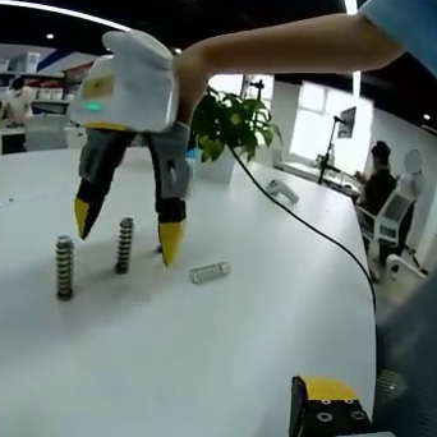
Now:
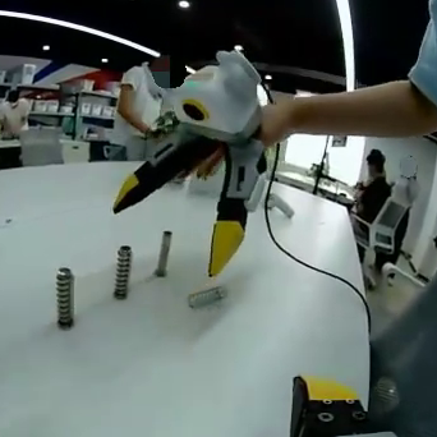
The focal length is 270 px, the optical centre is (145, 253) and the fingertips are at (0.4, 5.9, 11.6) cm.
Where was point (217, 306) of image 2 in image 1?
[221, 283]
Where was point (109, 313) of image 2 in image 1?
[110, 288]
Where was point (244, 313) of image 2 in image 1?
[248, 292]
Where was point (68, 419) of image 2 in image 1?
[66, 396]
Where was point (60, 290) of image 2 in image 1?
[60, 259]
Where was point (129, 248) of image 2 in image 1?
[131, 220]
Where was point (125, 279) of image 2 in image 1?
[127, 251]
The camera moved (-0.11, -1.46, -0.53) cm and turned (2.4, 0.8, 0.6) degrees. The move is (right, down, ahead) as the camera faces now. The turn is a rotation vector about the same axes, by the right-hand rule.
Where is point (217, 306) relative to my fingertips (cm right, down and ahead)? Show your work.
Same point in image 1: (221, 283)
Lens distortion: too large to triangulate
Depth ~ 29.9 cm
Right of the camera ~ 8.3 cm
Down from the camera ~ 6.1 cm
From the fingertips = (right, down, depth) - fingertips = (8.3, 6.1, 29.9) - (0.4, 5.9, 11.6) = (7.9, 0.2, 18.3) cm
Between the fingers? no
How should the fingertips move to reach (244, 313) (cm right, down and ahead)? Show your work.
Same point in image 1: (248, 292)
Lens distortion: too large to triangulate
Depth ~ 29.1 cm
Right of the camera ~ 11.4 cm
Down from the camera ~ 6.9 cm
From the fingertips = (right, down, depth) - fingertips = (11.4, 6.9, 29.1) - (0.4, 5.9, 11.6) = (11.0, 1.0, 17.5) cm
Between the fingers? no
